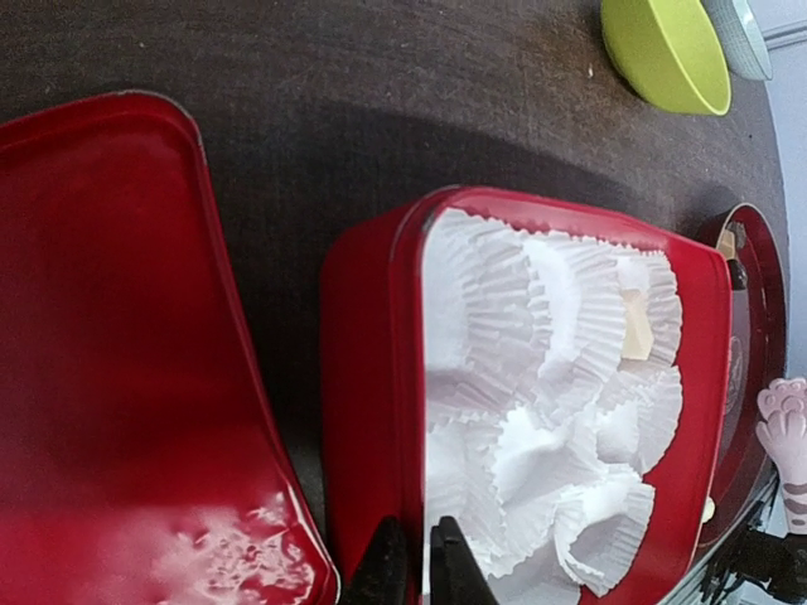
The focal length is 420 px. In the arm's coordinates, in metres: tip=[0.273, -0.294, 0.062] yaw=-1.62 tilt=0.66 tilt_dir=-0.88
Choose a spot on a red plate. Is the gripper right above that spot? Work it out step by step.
Red plate: at (149, 490)
Spot straight below the gripper: (418, 535)
Error right in the image ~ -0.066 m
Error up in the image ~ -0.002 m
Image right, in the arm's axes = (cos(yaw), sin(yaw)) = (cos(-1.62), sin(-1.62)) = (-0.049, -0.999)
Image up, in the arm's axes = (-sin(yaw), cos(yaw)) = (0.999, -0.049)
Move = error right * image right + error up * image up = -0.066 * (-0.049, -0.999) + (-0.002) * (0.999, -0.049) = (0.001, 0.066) m
Goal = tip + move = (0.273, -0.294) + (0.001, 0.066) = (0.274, -0.228) m
Distance to move = sqrt(0.001**2 + 0.066**2) = 0.066 m
Lined up (within 0.02 m)? 0.066 >= 0.02, so no
